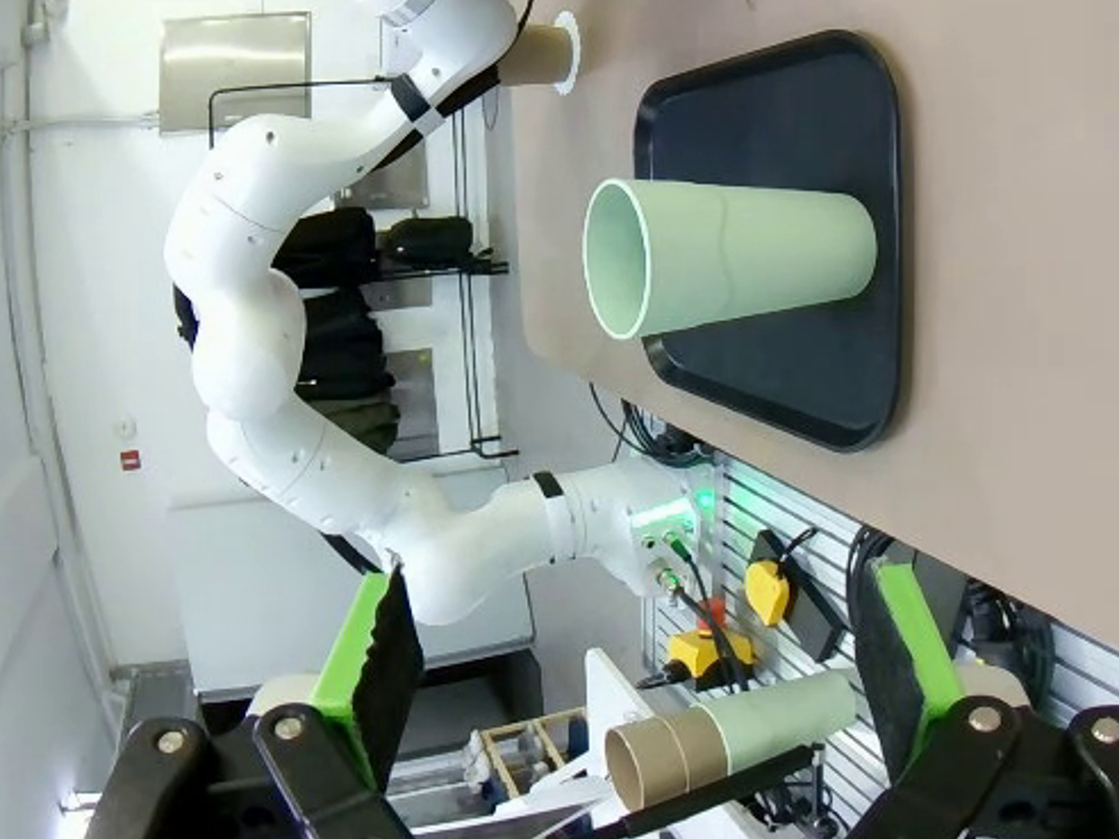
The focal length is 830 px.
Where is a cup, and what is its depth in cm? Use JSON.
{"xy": [681, 253], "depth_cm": 40.9}
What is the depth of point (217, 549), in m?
3.831
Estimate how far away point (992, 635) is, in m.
0.554
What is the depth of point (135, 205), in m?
3.645
